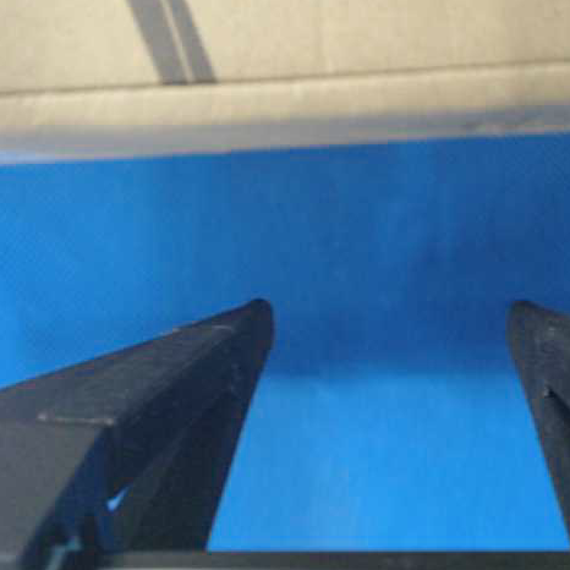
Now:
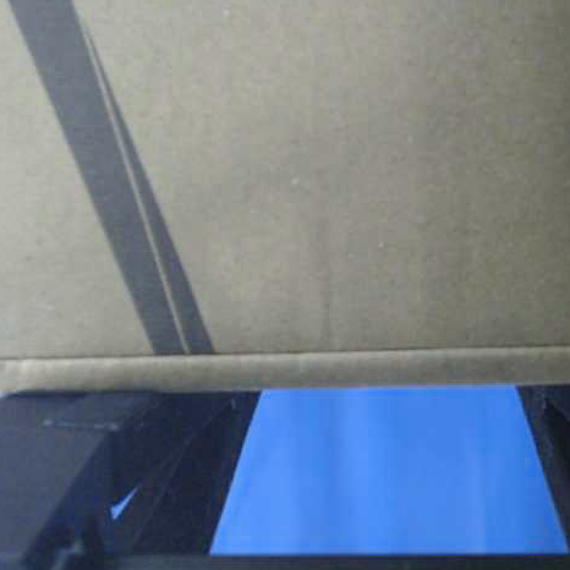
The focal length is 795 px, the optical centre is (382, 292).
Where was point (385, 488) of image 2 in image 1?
out of view
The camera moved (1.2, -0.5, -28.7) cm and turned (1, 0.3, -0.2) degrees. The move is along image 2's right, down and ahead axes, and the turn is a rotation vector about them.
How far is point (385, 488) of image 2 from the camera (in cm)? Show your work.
Same point in image 1: out of view, so can't triangulate
Estimated depth ≈ 46.9 cm
